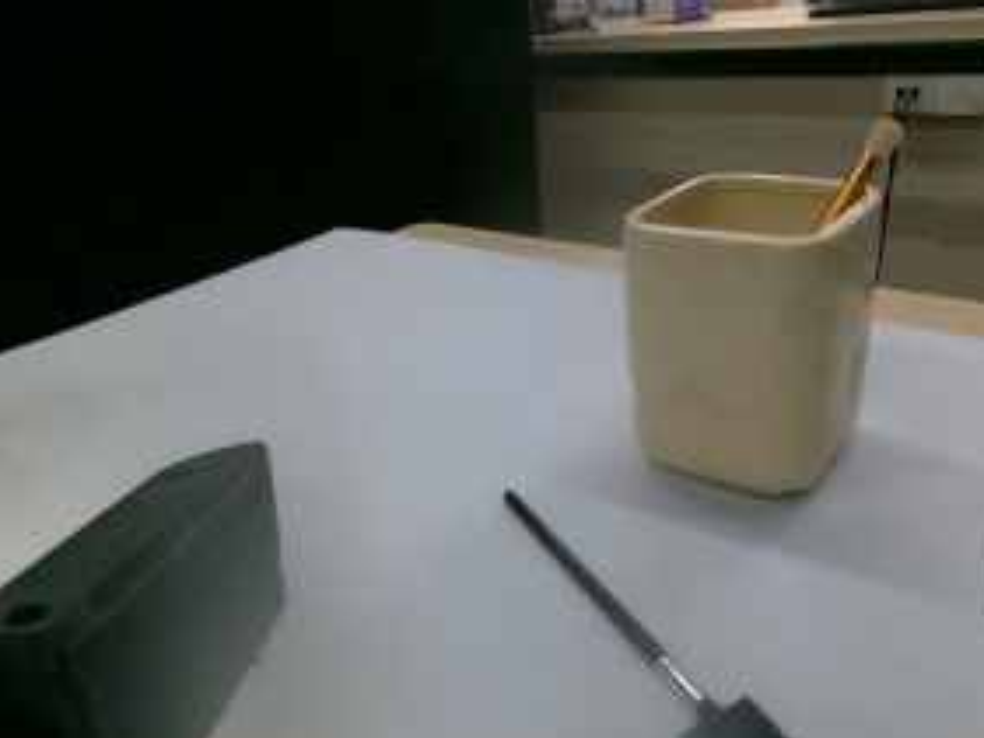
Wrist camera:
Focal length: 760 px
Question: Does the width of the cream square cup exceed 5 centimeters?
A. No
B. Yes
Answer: B.

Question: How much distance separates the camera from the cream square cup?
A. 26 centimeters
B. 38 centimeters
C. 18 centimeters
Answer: A.

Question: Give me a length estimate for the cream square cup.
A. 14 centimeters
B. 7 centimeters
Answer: A.

